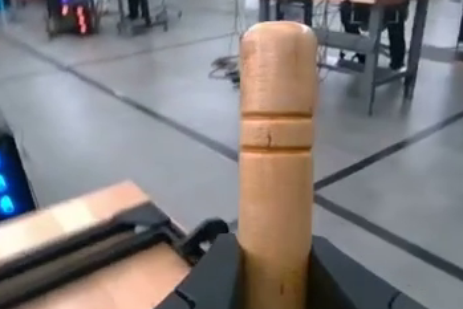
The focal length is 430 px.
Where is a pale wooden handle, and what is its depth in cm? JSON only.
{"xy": [280, 41], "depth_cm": 9.3}
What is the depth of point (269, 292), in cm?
9.9
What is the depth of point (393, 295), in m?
0.074
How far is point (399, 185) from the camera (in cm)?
234.0
